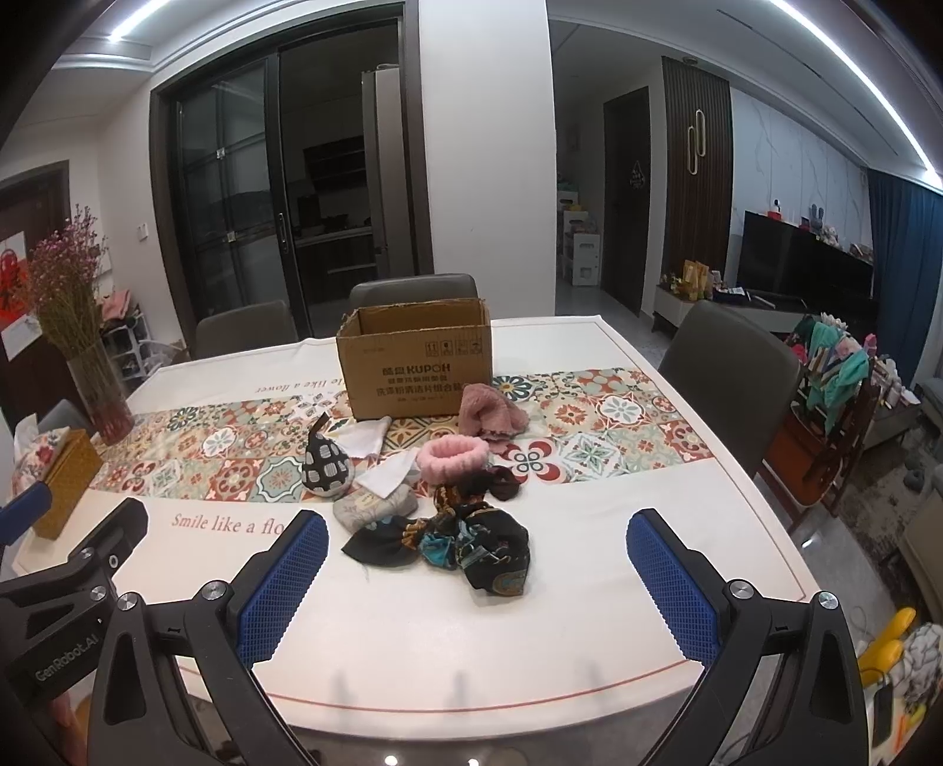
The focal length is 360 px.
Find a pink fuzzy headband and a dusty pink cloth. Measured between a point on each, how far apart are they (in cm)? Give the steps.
Pink fuzzy headband: pixel (452, 456), depth ≈ 43.6 cm
Dusty pink cloth: pixel (488, 410), depth ≈ 53.1 cm
Difference in the image plane ≈ 7.2 cm
Depth difference = 53.1 - 43.6 = 9.5 cm
Distance = √(difference in the image plane² + depth difference²) = √(7.2² + 9.5²) = 11.9 cm
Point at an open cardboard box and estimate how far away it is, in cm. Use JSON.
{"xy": [415, 366], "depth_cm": 53.3}
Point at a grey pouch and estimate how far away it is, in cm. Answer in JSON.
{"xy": [373, 506], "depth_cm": 40.8}
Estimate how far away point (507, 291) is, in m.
1.730
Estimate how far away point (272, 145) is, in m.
1.241
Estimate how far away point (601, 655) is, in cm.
26.5
